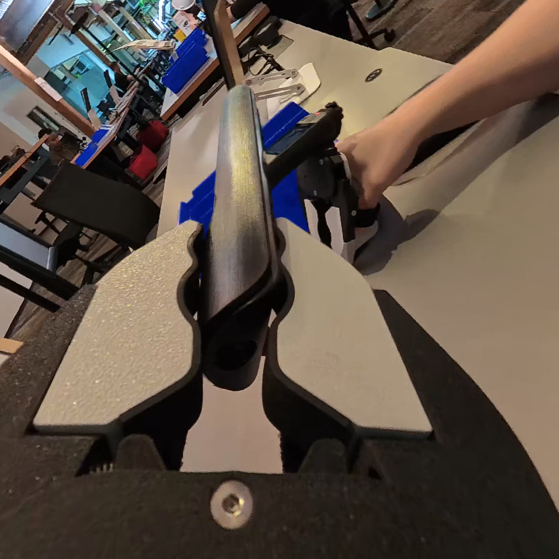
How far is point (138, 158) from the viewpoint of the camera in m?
4.327

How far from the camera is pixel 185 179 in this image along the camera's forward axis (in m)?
1.177

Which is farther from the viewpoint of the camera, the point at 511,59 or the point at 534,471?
the point at 511,59

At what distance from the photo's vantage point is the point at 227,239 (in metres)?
0.104

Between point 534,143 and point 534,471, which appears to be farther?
point 534,143

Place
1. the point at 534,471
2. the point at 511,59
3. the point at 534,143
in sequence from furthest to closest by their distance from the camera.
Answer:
the point at 534,143, the point at 511,59, the point at 534,471

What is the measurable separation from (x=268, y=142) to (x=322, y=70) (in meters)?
0.469

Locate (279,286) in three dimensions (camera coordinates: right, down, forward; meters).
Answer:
(-0.001, 0.001, 0.098)

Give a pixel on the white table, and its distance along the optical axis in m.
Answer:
[509,283], 0.338 m

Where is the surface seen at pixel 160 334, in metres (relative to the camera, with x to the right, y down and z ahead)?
(-0.027, 0.011, 0.079)

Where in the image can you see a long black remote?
[239,179]

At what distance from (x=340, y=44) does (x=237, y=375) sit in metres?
1.121

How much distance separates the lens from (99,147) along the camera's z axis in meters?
3.731

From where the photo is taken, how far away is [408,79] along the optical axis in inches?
24.25

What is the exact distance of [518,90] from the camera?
369mm

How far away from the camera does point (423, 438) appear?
0.068 meters

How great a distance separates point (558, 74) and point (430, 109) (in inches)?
4.47

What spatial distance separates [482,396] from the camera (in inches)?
3.02

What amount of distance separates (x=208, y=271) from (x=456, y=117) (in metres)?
0.371
